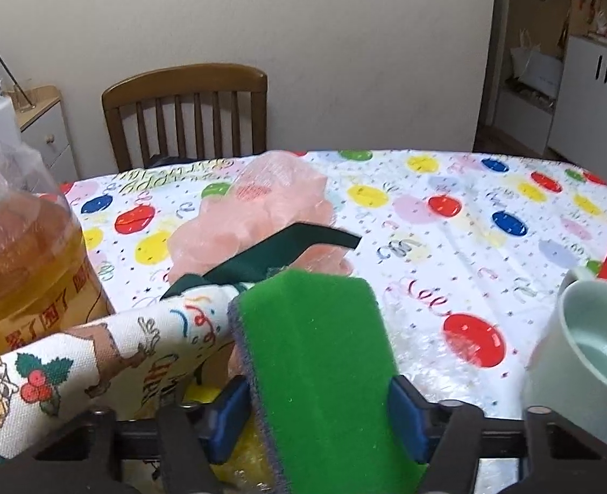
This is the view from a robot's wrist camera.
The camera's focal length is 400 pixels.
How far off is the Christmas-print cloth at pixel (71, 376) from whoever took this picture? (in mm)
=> The camera is 89 mm from the Christmas-print cloth at pixel (71, 376).
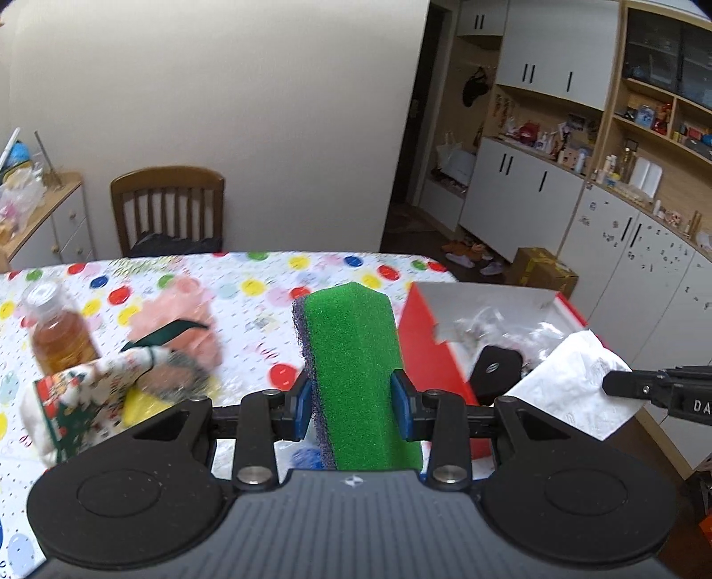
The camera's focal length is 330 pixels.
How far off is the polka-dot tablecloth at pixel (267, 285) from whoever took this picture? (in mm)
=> The camera is 560 mm from the polka-dot tablecloth at pixel (267, 285).
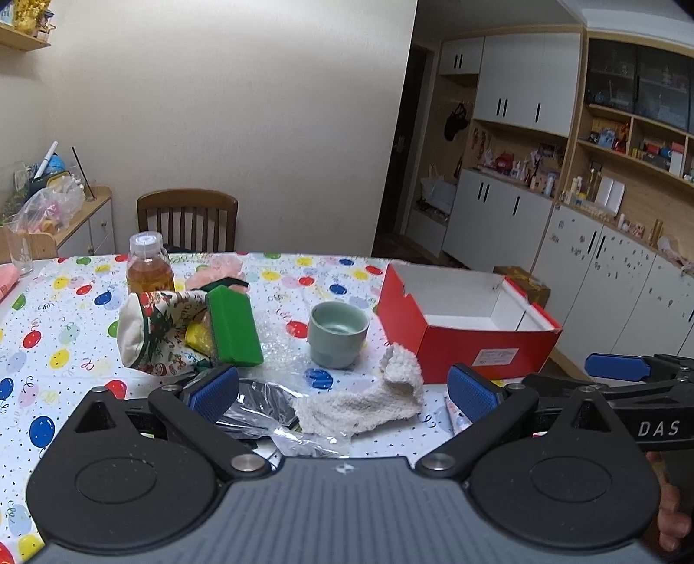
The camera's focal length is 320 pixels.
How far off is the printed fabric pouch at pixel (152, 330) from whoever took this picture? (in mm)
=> The camera is 322 mm from the printed fabric pouch at pixel (152, 330).
